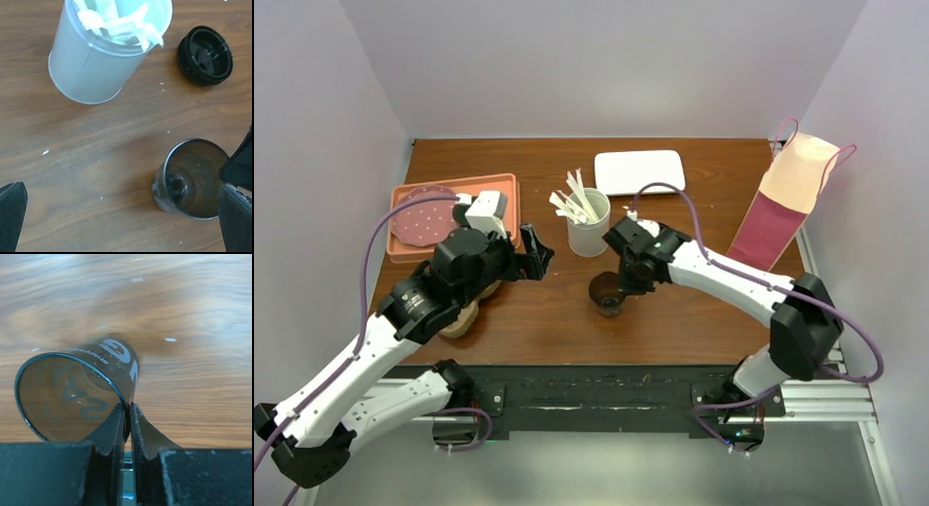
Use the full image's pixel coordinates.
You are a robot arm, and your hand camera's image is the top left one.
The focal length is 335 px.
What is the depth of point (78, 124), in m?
0.430
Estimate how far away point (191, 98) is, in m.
0.508
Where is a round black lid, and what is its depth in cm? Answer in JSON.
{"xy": [206, 55], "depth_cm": 52.8}
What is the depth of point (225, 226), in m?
0.138
